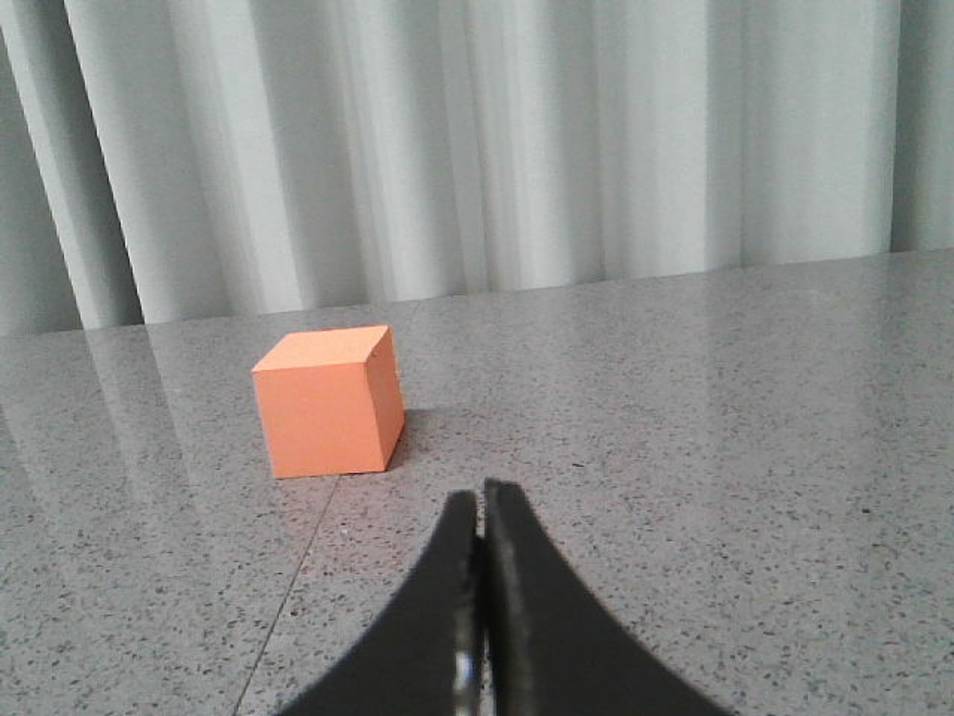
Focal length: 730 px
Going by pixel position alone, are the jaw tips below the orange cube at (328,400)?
yes
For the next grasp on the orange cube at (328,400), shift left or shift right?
left
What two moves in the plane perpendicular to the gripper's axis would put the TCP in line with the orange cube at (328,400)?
7.8 centimetres left, 8.8 centimetres down
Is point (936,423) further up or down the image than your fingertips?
up
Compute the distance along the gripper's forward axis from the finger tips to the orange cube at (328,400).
~24.0 centimetres
